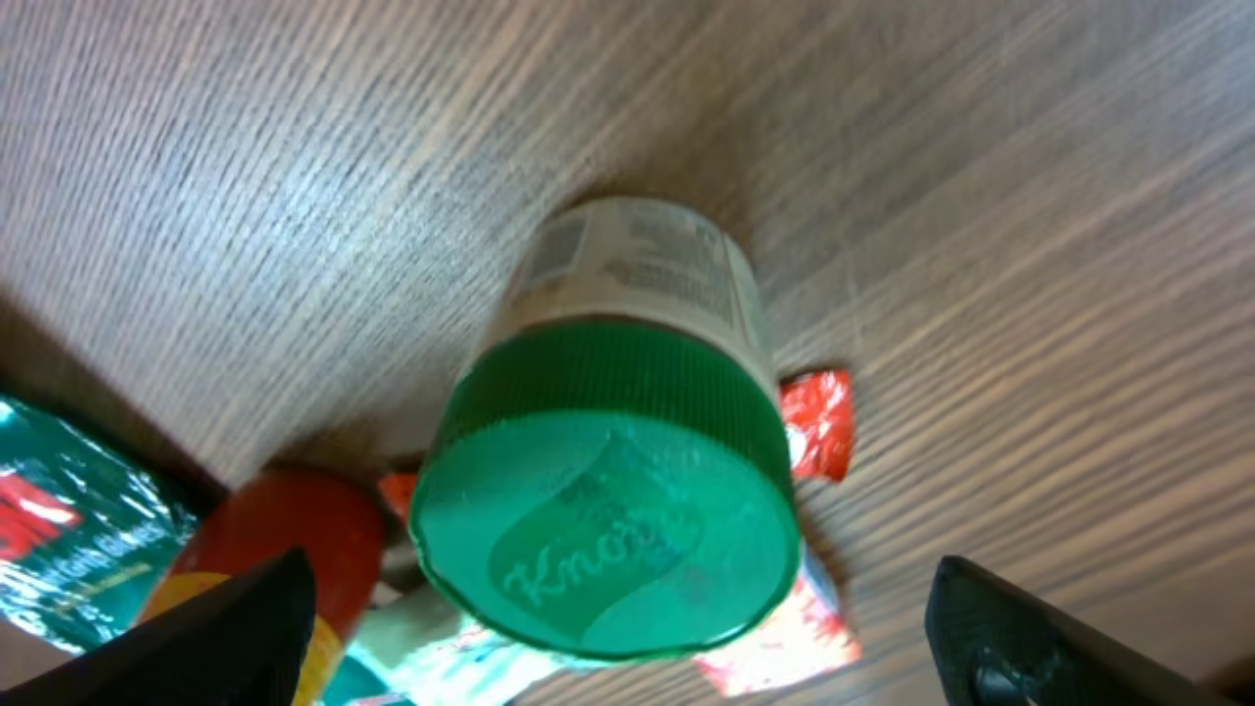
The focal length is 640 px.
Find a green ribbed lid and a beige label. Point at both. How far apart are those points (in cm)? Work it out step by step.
Green ribbed lid: pixel (602, 518), depth ≈ 10.0 cm
Beige label: pixel (630, 257), depth ≈ 12.2 cm
Offset across the image ≈ 4.4 cm
Depth offset = 12.2 - 10.0 = 2.2 cm
Distance = √(offset across the image² + depth offset²) = √(4.4² + 2.2²) = 4.9 cm
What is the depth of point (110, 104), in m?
0.155
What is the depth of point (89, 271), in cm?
18.4
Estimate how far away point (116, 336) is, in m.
0.197
